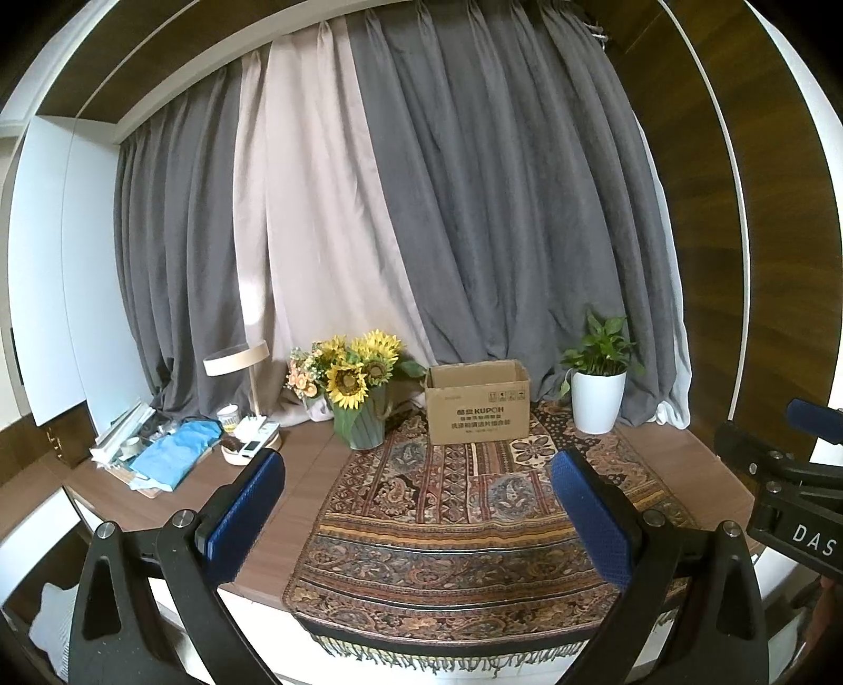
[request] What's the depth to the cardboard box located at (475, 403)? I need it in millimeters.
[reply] 684 mm or so.
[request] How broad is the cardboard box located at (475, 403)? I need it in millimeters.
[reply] 224 mm
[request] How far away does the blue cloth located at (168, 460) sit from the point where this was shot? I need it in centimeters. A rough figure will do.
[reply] About 66 cm.
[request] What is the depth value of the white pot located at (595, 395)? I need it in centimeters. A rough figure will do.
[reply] 63 cm, roughly.
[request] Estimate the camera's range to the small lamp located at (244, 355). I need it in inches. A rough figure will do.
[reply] It's 26 in away.
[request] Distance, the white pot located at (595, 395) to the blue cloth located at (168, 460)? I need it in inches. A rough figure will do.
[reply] Estimated: 43 in.
